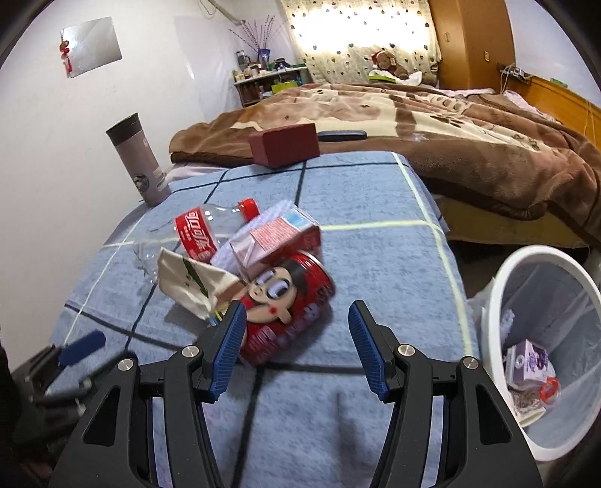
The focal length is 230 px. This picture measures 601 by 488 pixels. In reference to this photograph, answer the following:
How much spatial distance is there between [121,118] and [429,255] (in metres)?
1.48

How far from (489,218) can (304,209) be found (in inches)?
20.12

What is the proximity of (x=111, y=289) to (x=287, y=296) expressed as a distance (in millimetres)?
287

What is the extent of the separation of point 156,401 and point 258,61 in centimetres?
278.4

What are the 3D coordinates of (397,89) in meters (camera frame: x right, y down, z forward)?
(0.683, -1.052, 1.144)

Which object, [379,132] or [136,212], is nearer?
[136,212]

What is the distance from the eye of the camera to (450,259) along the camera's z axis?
7.38 inches

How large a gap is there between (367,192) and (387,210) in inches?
1.76

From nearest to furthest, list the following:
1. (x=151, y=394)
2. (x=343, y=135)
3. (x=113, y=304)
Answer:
(x=151, y=394) → (x=113, y=304) → (x=343, y=135)

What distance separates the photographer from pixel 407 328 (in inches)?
6.05

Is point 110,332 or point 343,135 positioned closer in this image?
point 110,332

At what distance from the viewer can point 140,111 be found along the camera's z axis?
97.3 centimetres

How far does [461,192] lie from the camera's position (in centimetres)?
43.4

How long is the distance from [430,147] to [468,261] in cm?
39.1

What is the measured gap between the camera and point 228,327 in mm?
93

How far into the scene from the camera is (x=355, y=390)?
0.13 m

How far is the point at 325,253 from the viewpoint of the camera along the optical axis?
227 mm

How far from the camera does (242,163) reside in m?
0.56

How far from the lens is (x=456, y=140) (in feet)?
1.45

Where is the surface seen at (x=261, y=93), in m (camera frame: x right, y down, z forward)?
(-0.337, -1.616, 1.992)

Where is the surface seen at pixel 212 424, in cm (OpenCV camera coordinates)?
(-6.1, 13.0, 12.7)

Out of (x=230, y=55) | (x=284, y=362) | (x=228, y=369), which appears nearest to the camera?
(x=228, y=369)

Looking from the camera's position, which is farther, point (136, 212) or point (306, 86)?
point (306, 86)
